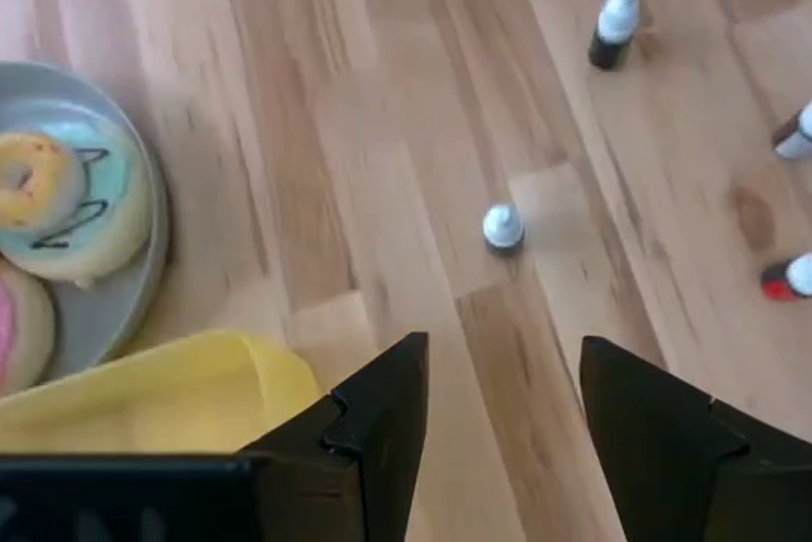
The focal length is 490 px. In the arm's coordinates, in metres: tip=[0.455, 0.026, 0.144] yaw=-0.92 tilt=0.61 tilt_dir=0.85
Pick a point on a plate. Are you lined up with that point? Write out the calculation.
Plate: at (140, 261)
Spot straight below the gripper: (530, 381)
Offset right in the picture: about -0.202 m
Offset up in the picture: about 0.062 m
Picture right, in the arm's axes = (cos(yaw), sin(yaw)) = (cos(-0.92), sin(-0.92)) = (0.606, -0.796)
Picture up, in the arm's axes = (-sin(yaw), cos(yaw)) = (0.796, 0.606)
Move = offset right * picture right + offset up * picture up = -0.202 * (0.606, -0.796) + 0.062 * (0.796, 0.606) = (-0.073, 0.198) m
New position = tip + move = (0.455, 0.026) + (-0.073, 0.198) = (0.382, 0.224) m
Distance to move = sqrt((-0.073)^2 + 0.198^2) = 0.211 m
Lined up (within 0.02 m)? 0.211 >= 0.02, so no
